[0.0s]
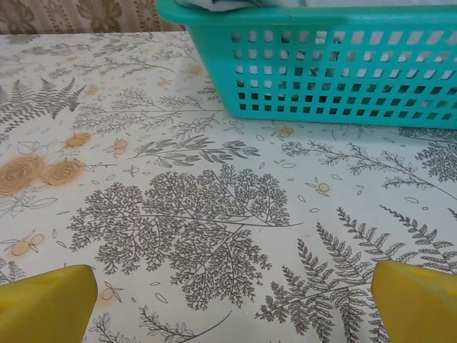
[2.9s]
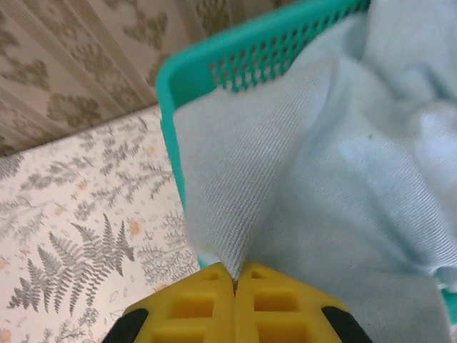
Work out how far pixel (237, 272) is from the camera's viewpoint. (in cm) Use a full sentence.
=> Looking through the camera, pixel (237, 272) is about 8.1 centimetres away.
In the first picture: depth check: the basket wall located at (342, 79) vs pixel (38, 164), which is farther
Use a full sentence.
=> Looking at the basket wall located at (342, 79) and pixel (38, 164), the one further back is pixel (38, 164).
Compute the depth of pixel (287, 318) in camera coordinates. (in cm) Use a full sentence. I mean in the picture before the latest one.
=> The image puts pixel (287, 318) at a depth of 15.0 centimetres.
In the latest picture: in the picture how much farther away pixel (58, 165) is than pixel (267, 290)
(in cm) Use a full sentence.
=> The distance from the camera to pixel (58, 165) exceeds that to pixel (267, 290) by 29.6 centimetres.
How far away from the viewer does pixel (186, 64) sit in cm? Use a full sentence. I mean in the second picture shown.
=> Seen from the camera, pixel (186, 64) lies at a depth of 24.6 centimetres.
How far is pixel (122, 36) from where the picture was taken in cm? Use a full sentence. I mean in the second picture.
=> Relative to the camera, pixel (122, 36) sits at a depth of 29.0 centimetres.
